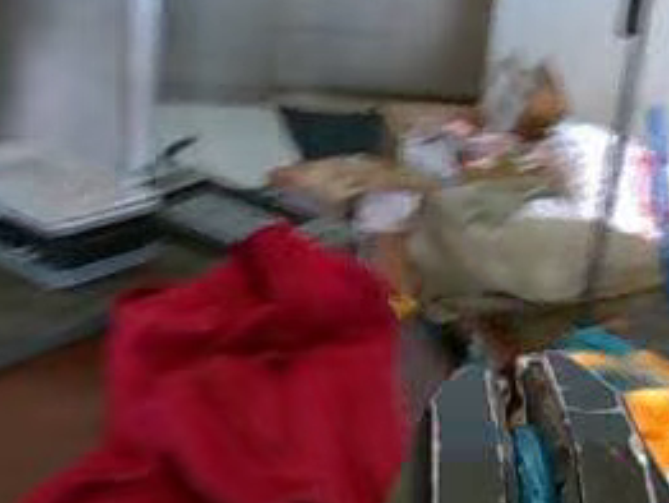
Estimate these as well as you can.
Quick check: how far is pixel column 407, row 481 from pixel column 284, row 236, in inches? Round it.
21 inches

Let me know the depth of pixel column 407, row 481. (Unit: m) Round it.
0.09 metres

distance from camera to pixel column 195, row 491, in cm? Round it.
47 centimetres

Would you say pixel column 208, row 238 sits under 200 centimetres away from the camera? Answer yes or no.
Yes

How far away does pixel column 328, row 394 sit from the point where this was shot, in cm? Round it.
55 centimetres

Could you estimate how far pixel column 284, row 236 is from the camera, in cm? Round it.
62 centimetres

